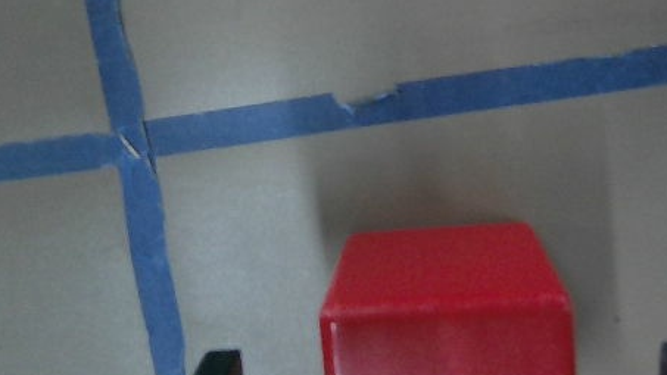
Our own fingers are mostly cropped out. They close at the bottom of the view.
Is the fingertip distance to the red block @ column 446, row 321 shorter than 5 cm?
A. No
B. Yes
B. Yes
